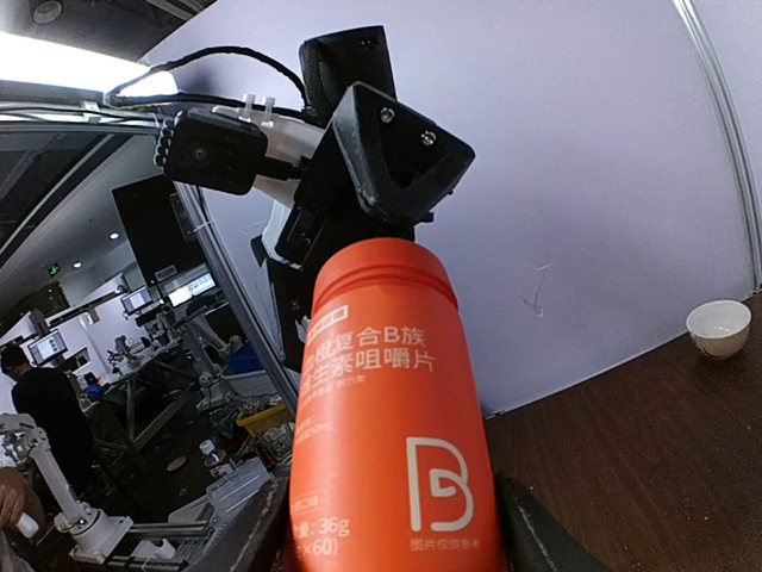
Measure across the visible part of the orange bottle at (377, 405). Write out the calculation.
True span: about 4.6 cm
Edges: (298, 405), (479, 405)
Apparent span = 479 - 298 = 181 px
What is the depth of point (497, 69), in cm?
58.9
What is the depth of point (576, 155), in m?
0.616
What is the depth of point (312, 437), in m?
0.086
